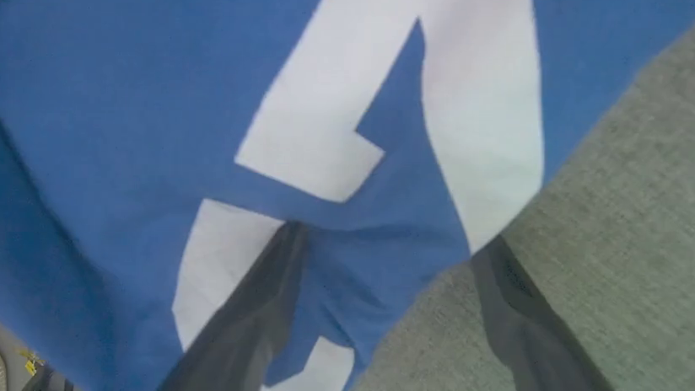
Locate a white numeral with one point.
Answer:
(439,64)

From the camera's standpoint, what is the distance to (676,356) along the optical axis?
0.08 meters

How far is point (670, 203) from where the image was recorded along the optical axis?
7.0 centimetres

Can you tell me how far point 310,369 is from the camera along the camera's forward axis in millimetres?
101

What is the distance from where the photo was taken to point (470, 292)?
9.2 centimetres

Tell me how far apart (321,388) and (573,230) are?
6.9cm

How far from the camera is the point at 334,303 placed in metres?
0.10

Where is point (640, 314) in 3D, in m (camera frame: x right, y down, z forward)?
(0.057, 0.023, 0.077)

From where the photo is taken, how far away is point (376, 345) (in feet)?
0.34

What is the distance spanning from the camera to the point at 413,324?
10.0 centimetres

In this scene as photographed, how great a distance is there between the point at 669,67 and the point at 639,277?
0.04 metres

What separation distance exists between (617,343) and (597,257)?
0.064 feet

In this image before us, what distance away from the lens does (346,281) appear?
95 mm

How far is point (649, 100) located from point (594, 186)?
0.02m

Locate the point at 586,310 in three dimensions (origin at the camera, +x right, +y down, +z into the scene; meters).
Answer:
(0.048, 0.023, 0.081)
